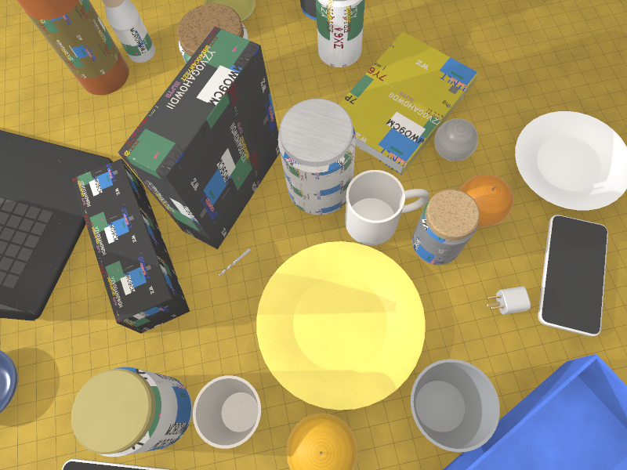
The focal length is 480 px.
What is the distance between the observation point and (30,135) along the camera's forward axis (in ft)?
2.358

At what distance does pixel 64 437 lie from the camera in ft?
1.858

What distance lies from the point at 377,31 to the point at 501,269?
1.364ft

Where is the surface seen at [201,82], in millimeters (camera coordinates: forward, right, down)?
(482, -112, -152)

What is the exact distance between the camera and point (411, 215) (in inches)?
25.43

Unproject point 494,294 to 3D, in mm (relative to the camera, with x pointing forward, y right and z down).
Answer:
(603, 226, 74)

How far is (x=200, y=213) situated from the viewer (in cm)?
54.5

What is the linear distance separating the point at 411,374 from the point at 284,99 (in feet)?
1.408

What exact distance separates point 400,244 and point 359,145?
15.5 centimetres

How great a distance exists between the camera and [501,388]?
56.4 cm

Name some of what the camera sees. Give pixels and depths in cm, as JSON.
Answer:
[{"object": "mug", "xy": [378, 204], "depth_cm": 64.9}, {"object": "cup", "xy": [226, 412], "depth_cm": 56.4}, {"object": "jar", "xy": [445, 226], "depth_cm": 52.8}]

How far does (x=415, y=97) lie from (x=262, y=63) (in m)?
0.260

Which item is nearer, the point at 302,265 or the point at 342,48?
the point at 302,265

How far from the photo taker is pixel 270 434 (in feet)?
1.828

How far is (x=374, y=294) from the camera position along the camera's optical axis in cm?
60.6

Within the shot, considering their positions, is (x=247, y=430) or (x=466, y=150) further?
(x=466, y=150)

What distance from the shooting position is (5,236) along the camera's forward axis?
2.124 ft

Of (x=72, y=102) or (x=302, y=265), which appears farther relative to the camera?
(x=72, y=102)
